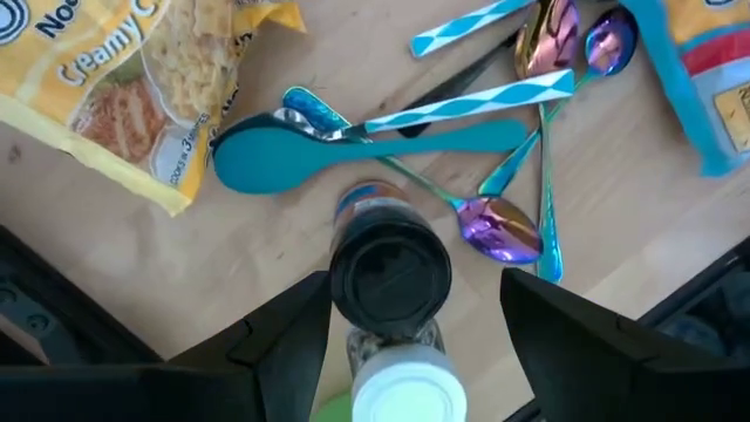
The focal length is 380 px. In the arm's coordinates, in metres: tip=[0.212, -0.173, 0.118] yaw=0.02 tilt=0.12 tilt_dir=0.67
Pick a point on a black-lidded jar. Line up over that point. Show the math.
Black-lidded jar: pixel (389, 261)
Going straight down, the gripper lands at: (400, 250)
Gap right in the image ~ -0.004 m
Gap up in the image ~ -0.004 m
Image right, in the arm's axes = (cos(yaw), sin(yaw)) = (cos(0.02), sin(0.02)) = (1.000, 0.020)
Image up, in the arm's axes = (-sin(yaw), cos(yaw)) = (-0.020, 1.000)
Move = gap right * image right + gap up * image up = -0.004 * (1.000, 0.020) + (-0.004) * (-0.020, 1.000) = (-0.004, -0.004) m
Goal = tip + move = (0.212, -0.173) + (-0.004, -0.004) = (0.208, -0.177) m
Distance to move = sqrt((-0.004)**2 + (-0.004)**2) = 0.006 m
Lined up before the move (within 0.02 m)? 0.006 < 0.02, so yes
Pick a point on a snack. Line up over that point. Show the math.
Snack: pixel (118, 82)
Going straight down, the gripper lands at: (400, 250)
Gap right in the image ~ -0.115 m
Gap up in the image ~ 0.060 m
Image right, in the arm's axes = (cos(yaw), sin(yaw)) = (cos(0.02), sin(0.02)) = (1.000, 0.020)
Image up, in the arm's axes = (-sin(yaw), cos(yaw)) = (-0.020, 1.000)
Move = gap right * image right + gap up * image up = -0.115 * (1.000, 0.020) + 0.060 * (-0.020, 1.000) = (-0.116, 0.058) m
Goal = tip + move = (0.212, -0.173) + (-0.116, 0.058) = (0.096, -0.115) m
Distance to move = sqrt((-0.116)**2 + 0.058**2) = 0.130 m
Lined up before the move (within 0.02 m)? 0.130 >= 0.02, so no
